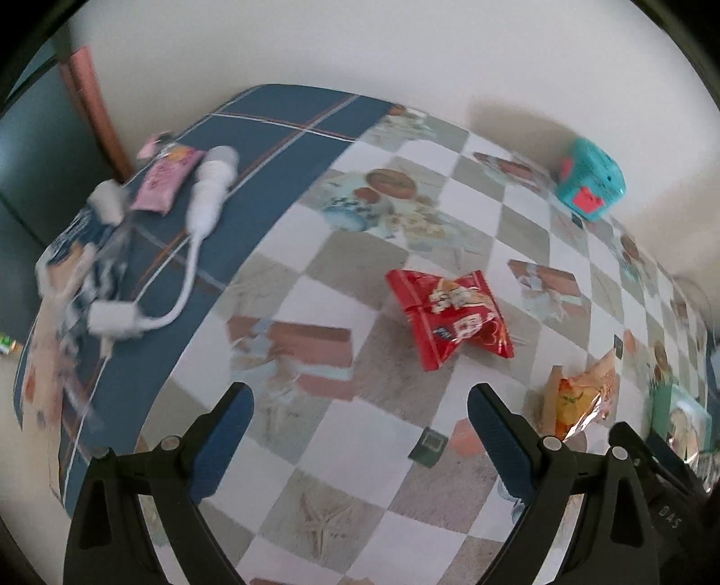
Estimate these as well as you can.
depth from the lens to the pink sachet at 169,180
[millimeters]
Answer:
I'd estimate 218 mm.
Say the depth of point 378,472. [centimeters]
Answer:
Looks like 15.6 cm.
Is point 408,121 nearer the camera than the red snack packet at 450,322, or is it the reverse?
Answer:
The closer one is the red snack packet at 450,322.
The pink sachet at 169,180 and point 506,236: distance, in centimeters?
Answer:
About 35.4 cm, straight-line.
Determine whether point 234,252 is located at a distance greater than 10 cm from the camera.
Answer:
yes
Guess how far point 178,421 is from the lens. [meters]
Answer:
Around 0.156 m.
